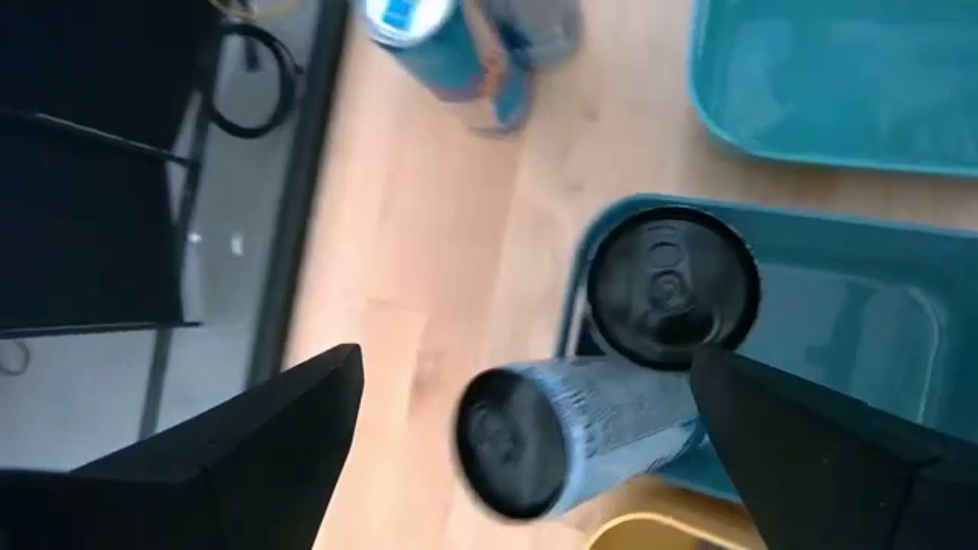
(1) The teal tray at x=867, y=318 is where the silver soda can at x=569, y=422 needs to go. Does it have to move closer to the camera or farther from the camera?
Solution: farther
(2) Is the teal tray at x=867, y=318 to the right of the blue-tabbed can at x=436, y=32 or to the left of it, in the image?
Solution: right
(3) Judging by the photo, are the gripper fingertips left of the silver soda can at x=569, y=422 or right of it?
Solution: left
